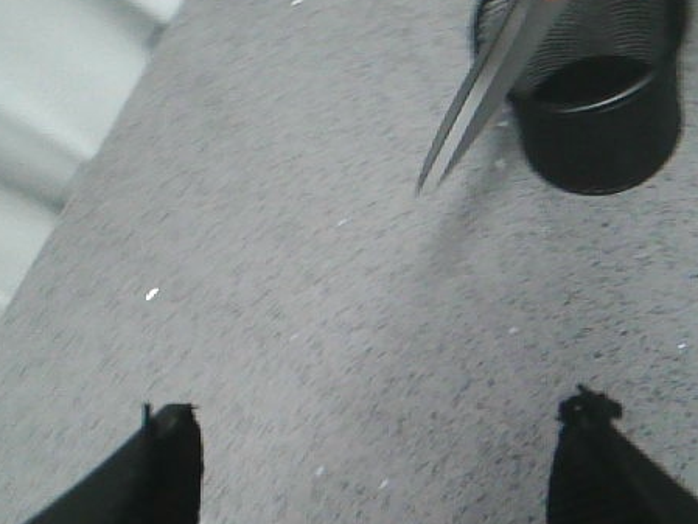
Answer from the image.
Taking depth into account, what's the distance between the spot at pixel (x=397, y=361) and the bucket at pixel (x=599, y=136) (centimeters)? 15.4 cm.
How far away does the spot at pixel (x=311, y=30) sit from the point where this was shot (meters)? 0.499 m.
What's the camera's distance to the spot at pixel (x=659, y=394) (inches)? 13.7 in.
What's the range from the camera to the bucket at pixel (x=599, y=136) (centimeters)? 32.7 cm.
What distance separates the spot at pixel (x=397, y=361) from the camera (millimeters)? 401 mm.
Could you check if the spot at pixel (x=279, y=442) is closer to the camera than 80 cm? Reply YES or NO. YES.
